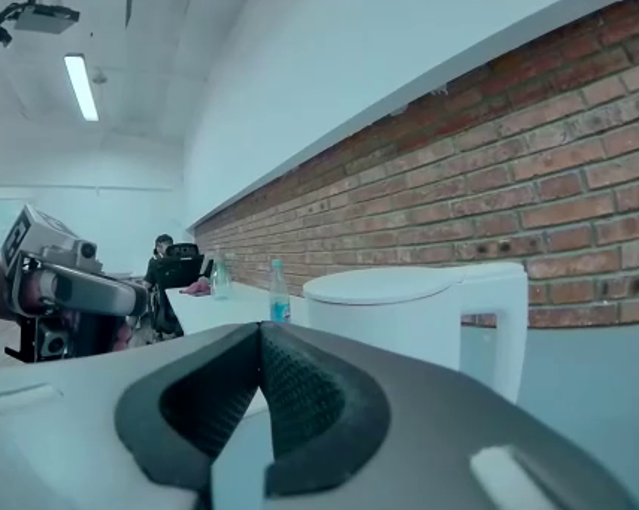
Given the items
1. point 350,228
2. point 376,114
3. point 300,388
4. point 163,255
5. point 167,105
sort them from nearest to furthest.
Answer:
point 300,388
point 376,114
point 350,228
point 163,255
point 167,105

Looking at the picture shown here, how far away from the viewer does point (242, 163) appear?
4.317 feet

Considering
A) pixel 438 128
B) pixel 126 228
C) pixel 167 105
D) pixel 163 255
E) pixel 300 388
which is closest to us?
pixel 300 388

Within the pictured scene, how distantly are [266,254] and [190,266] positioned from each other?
2.320 ft

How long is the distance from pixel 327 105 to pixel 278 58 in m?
0.547

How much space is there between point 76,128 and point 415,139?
4360mm

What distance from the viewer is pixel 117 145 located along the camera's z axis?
2.340m

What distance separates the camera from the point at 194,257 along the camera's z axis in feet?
5.316

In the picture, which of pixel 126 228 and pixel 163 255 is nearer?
pixel 163 255

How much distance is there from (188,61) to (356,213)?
2.438 meters

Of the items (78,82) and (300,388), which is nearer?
(300,388)

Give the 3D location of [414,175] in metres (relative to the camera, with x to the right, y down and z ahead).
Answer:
(0.305, -0.238, 0.684)

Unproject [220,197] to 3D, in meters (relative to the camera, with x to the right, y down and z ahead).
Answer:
(-0.806, -0.461, 1.689)

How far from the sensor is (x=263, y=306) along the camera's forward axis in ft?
3.420

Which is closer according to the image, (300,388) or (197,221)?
(300,388)

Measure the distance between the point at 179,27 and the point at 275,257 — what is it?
2.222 meters

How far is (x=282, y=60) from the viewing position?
2.845 feet

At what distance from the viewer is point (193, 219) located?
103.24 inches

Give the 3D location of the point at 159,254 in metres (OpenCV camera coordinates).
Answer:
(-1.434, 0.043, 1.738)

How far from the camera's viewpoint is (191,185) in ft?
8.452

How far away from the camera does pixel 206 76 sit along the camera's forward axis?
1861 millimetres

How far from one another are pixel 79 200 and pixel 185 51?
2.650 meters

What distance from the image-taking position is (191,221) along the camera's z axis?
2.674m
